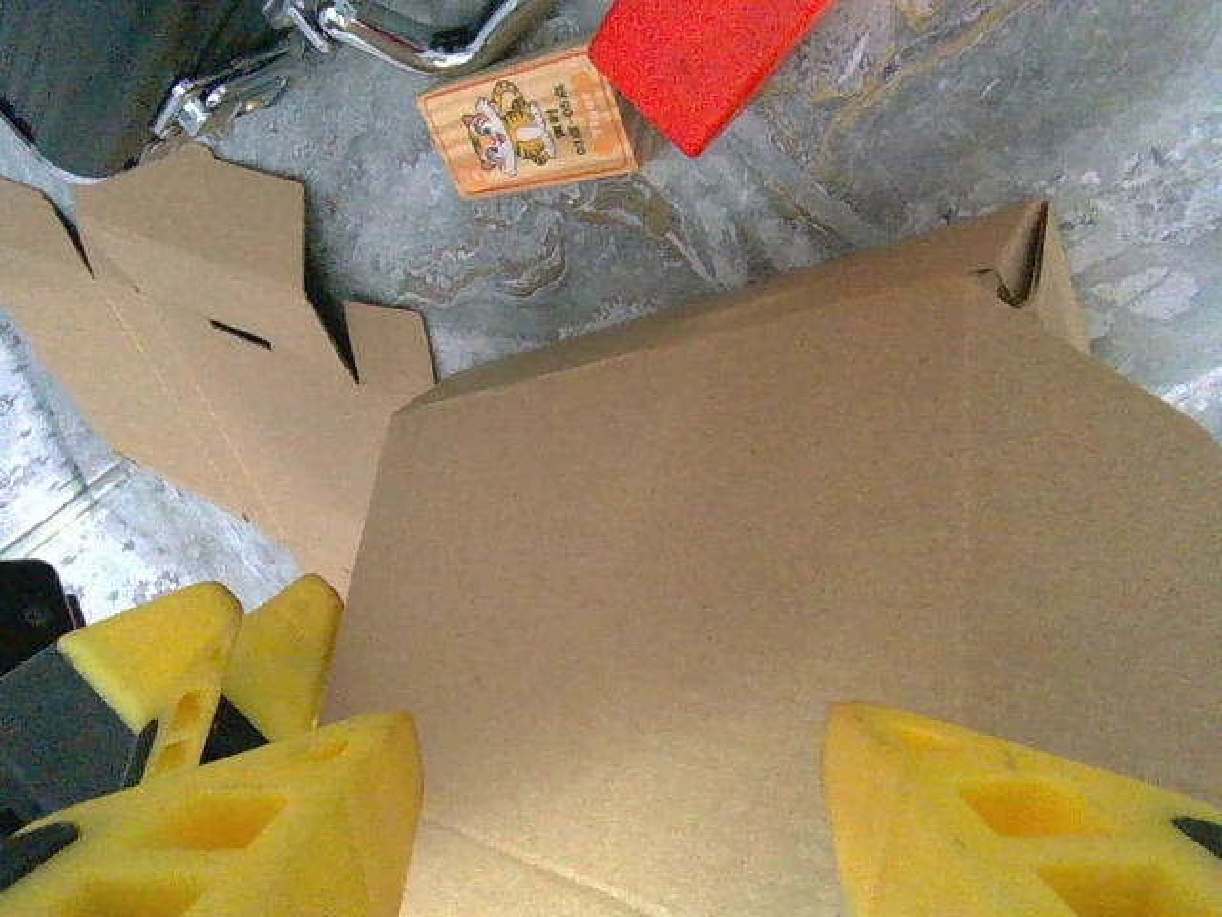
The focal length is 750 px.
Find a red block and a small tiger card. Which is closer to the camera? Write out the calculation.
Red block: pixel (690, 62), depth ~ 13.5 cm
Small tiger card: pixel (537, 123), depth ~ 17.8 cm
Comparison: 13.5 < 17.8
Answer: red block
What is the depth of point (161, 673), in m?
0.189
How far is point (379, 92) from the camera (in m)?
0.216
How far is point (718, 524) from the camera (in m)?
0.151
